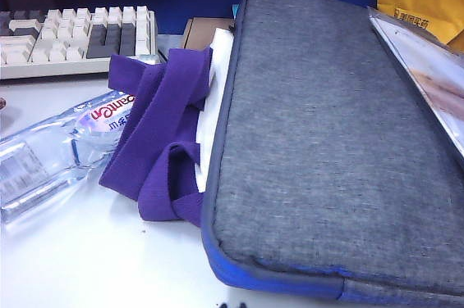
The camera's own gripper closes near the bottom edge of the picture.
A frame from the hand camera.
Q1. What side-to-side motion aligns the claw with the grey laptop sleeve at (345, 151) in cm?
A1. right by 6

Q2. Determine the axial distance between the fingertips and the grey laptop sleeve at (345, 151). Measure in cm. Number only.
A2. 17

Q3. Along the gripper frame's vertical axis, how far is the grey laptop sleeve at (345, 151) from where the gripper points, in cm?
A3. down by 5

